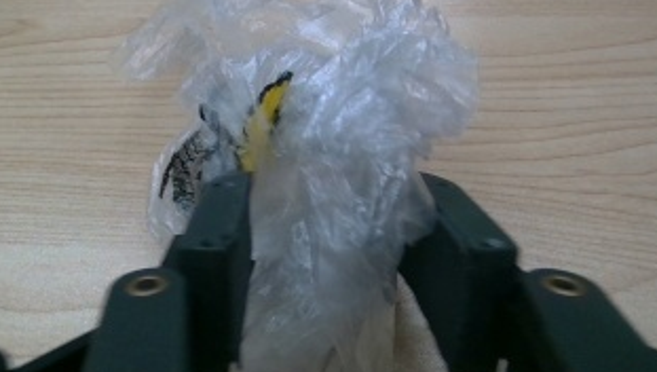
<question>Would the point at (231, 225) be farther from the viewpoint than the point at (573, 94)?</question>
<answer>no</answer>
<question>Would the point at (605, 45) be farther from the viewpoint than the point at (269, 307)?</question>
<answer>yes</answer>
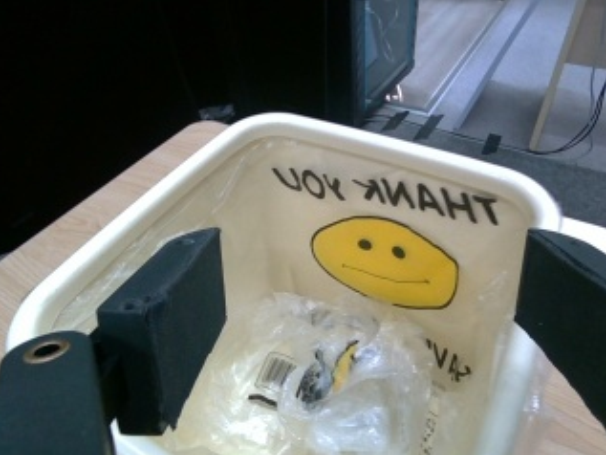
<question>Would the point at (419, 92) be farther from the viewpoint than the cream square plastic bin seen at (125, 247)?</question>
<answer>yes</answer>
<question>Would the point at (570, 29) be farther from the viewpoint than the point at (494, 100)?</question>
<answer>no</answer>
